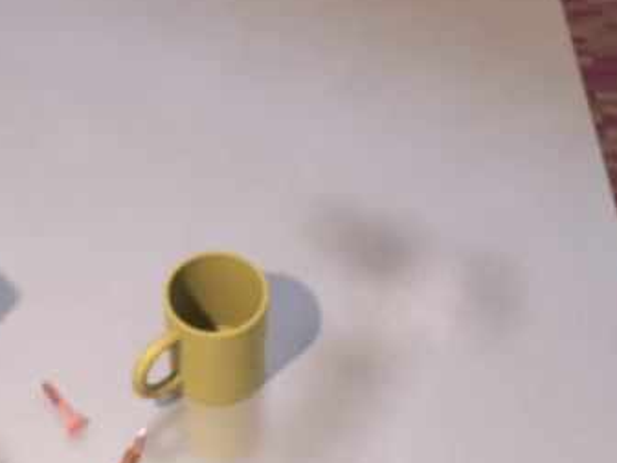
[request] So how far away from us is point (x=603, y=122) in this picture? Roughly is fine. Tell me briefly.
[reply] Point (x=603, y=122) appears at a camera distance of 183 centimetres.
[request] How far do you reckon point (x=248, y=46) is from point (x=199, y=127)? Roughly is fine. Tell me briefly.
[reply] Going straight from point (x=248, y=46) to point (x=199, y=127) covers 10 centimetres.
[request] What's the camera depth reading for point (x=237, y=320)? Roughly is fine. Tell me briefly.
[reply] The range from the camera to point (x=237, y=320) is 81 centimetres.
[request] Estimate the camera's range to point (x=527, y=340). Roughly is fine. Tell me briefly.
[reply] From where the picture was taken, point (x=527, y=340) is about 84 centimetres away.
[request] Ranking point (x=392, y=384) and point (x=199, y=127) by distance from the camera, which comes out farther? Tell me briefly.
[reply] Checking point (x=392, y=384) against point (x=199, y=127), the farther from the camera turns out to be point (x=199, y=127).
[request] Which sits closer to the camera, point (x=248, y=46) or point (x=10, y=258), in this frame? Tell me briefly.
[reply] Depth-wise, of point (x=248, y=46) and point (x=10, y=258), the nearer is point (x=10, y=258).
[request] Work out how far point (x=527, y=340) is from point (x=237, y=320). Roughly is fine. Tell me briefly.
[reply] Going straight from point (x=527, y=340) to point (x=237, y=320) covers 21 centimetres.
